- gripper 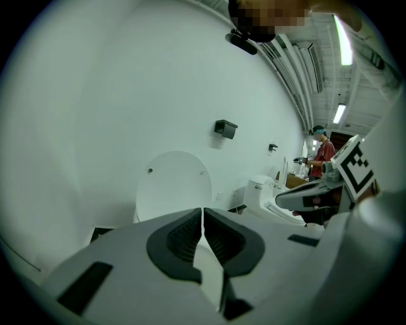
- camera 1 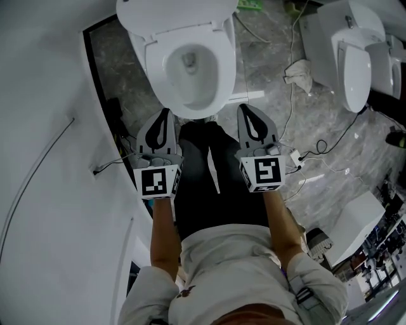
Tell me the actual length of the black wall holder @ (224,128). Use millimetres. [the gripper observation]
185 millimeters

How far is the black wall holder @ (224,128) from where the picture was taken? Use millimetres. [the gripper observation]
730 millimeters

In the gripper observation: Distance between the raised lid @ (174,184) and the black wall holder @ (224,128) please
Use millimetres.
572 millimeters

